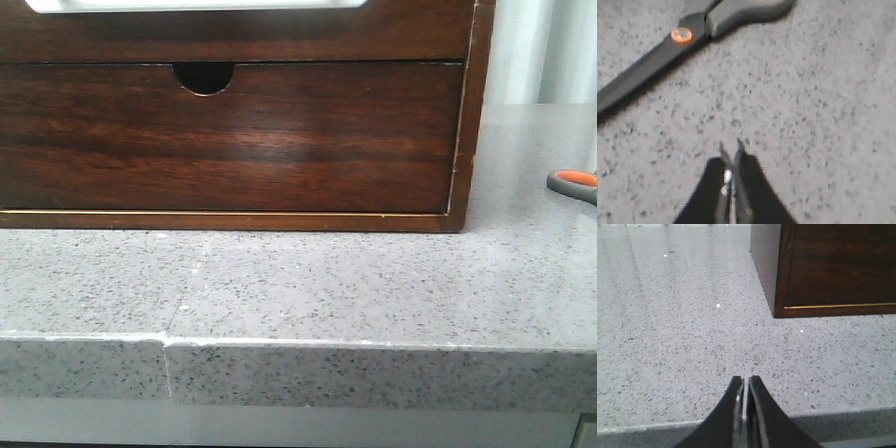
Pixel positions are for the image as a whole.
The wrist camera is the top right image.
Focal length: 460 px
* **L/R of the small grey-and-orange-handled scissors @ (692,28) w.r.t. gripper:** Left
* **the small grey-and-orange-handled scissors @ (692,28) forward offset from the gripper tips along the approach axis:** 122 millimetres
